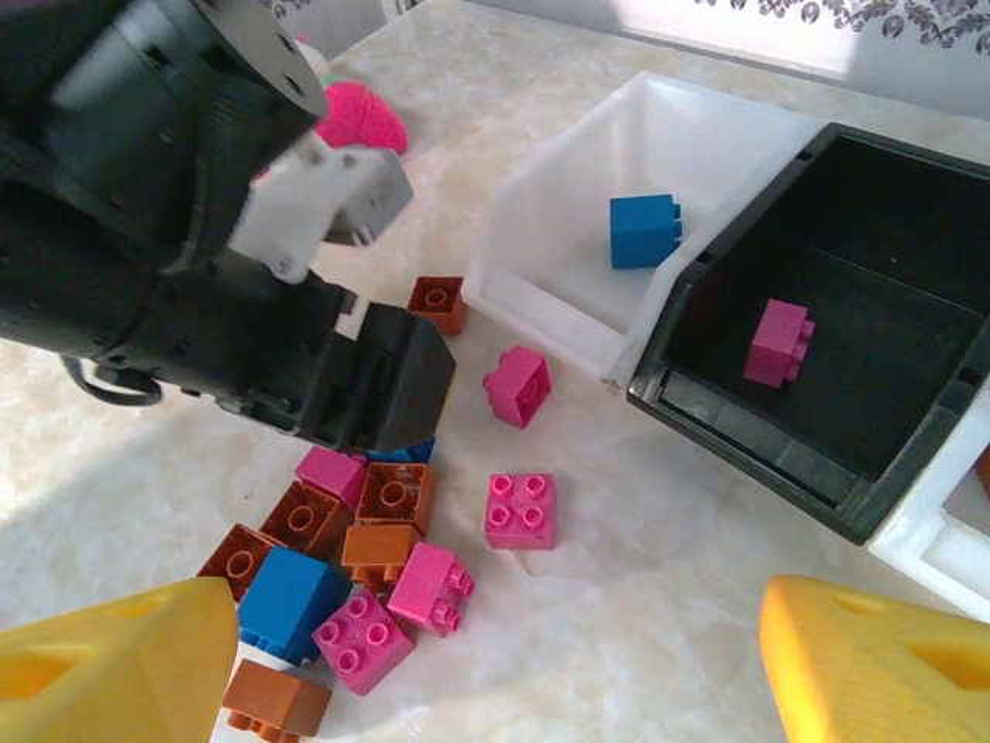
### If the magenta brick @ [435, 584] is tapped gently on its left side as the camera sees it, so it shifts a bit, are the orange-brown brick @ [276, 705] and the magenta brick @ [435, 584] closer together or further apart afterwards?
further apart

### Suppose two grippers wait at opposite side edges of the image. Which one, left or right, has the longer reach to the blue brick @ [297, 588]?
right

### If the magenta brick @ [435, 584] tows the orange-brown brick @ [276, 705] behind it, which way is the pair heading in the image, left or right?
right

### If the blue brick @ [297, 588] gets towed away from the middle of the image, which side goes last, right or left?
right

